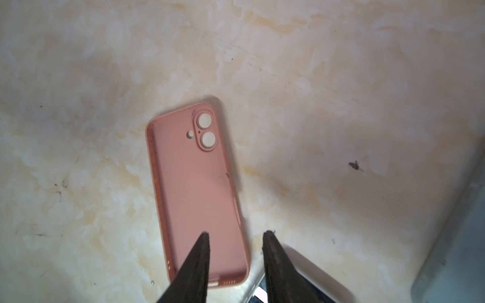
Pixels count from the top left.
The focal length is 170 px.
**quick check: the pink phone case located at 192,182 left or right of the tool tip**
left

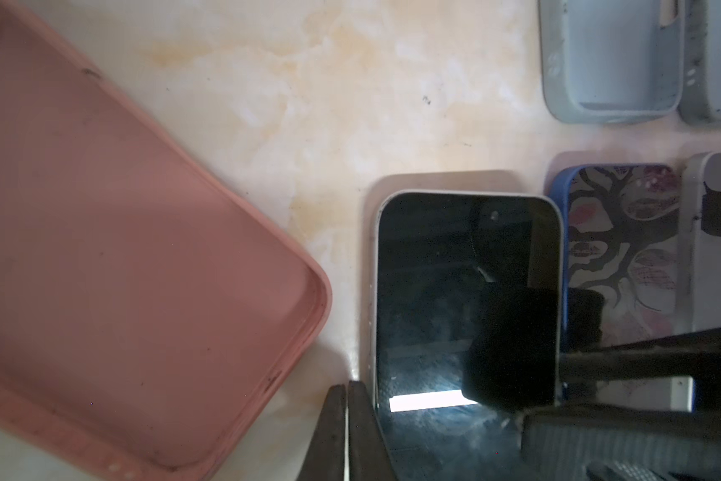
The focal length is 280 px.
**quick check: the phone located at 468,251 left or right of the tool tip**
right

